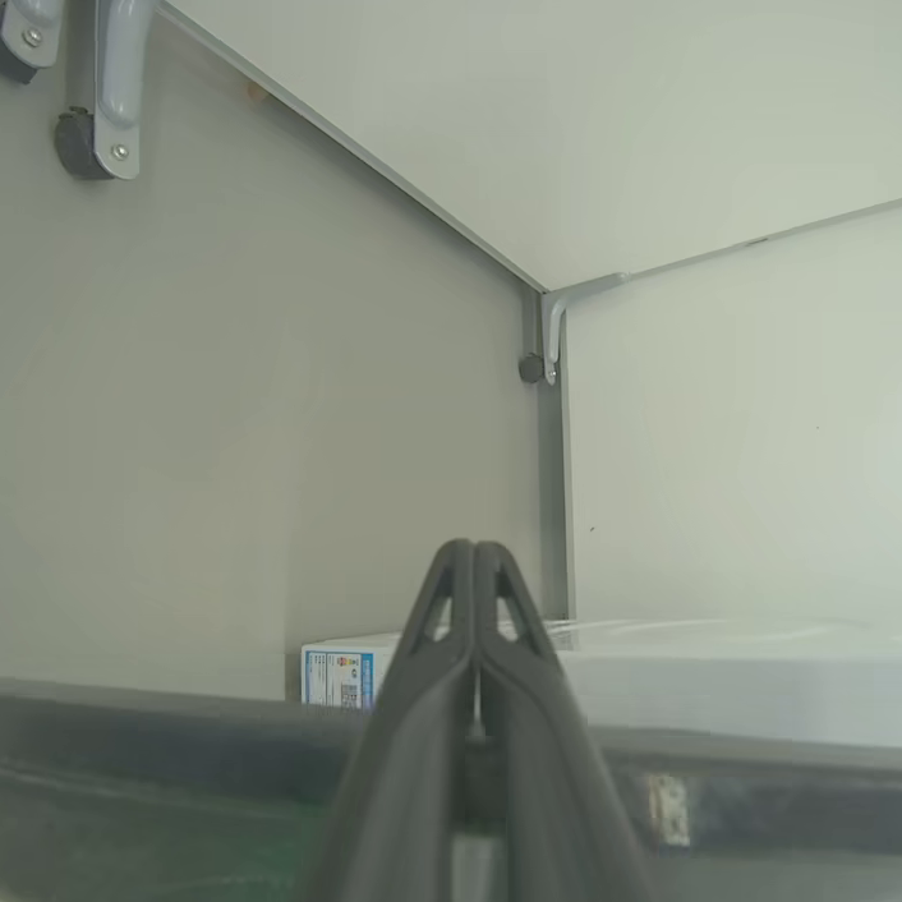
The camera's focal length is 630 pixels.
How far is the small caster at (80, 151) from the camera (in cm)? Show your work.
Physical size ~ 5.7 cm
Edges: (67, 112), (90, 179)
Size in the image = sqrt((90 - 67)**2 + (179 - 112)**2) = 71 px
Distance from the camera = focal length * physical size / size in the image = 630 * 5.7 / 71 = 50.6 cm
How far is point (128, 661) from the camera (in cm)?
52.7
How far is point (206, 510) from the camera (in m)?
0.607
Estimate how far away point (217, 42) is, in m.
0.654
